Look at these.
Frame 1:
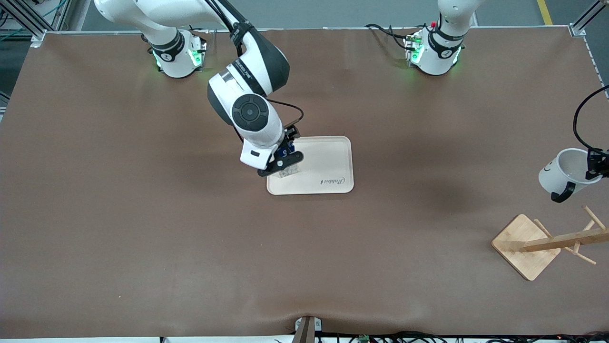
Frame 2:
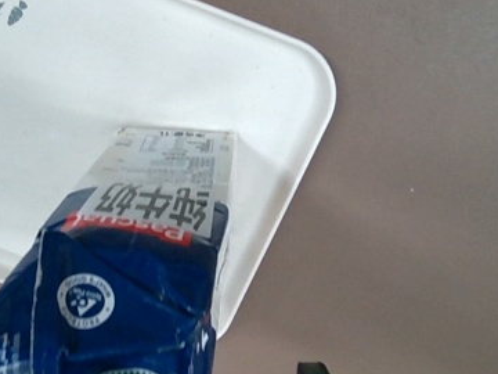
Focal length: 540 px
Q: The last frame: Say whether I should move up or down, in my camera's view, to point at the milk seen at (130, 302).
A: Up
